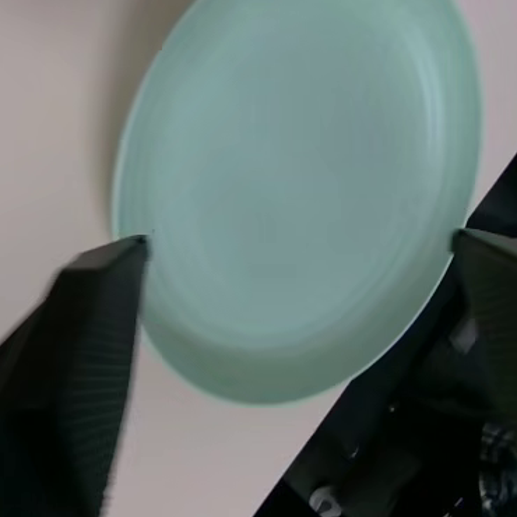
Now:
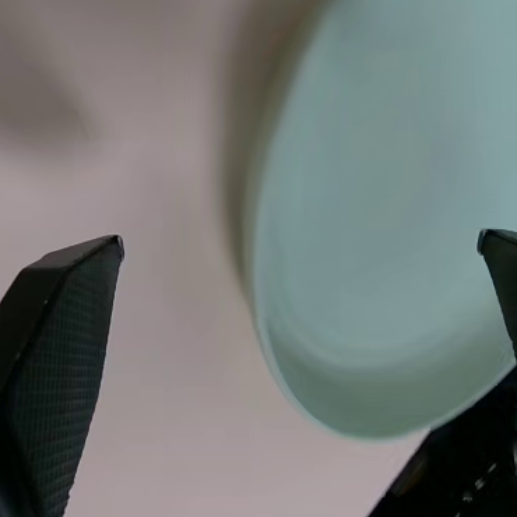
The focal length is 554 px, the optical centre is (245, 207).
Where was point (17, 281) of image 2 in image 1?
on the gripper
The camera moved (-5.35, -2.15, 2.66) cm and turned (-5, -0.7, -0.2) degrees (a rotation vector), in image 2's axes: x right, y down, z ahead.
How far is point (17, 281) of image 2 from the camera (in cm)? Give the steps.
Match in image 1: it moves with the camera, so can't triangulate
Estimated depth: about 7.6 cm
